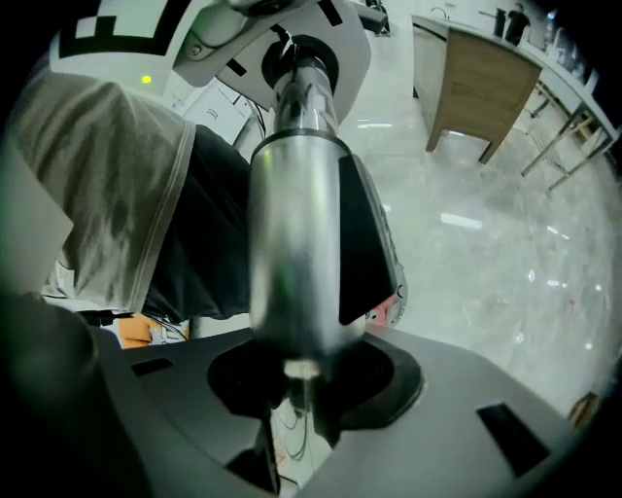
Work out how far pixel (x=408, y=265) is from the camera's viewpoint. [centimetres] Just the number.
66
How far from the camera would you say pixel (x=411, y=270) is in centimetres? Just the number.
65
how far away is pixel (x=385, y=191) from pixel (x=420, y=251)
[centimetres] Just the number.
39
What's the distance to pixel (x=236, y=317) from the camera position in centimetres? Just the number.
97
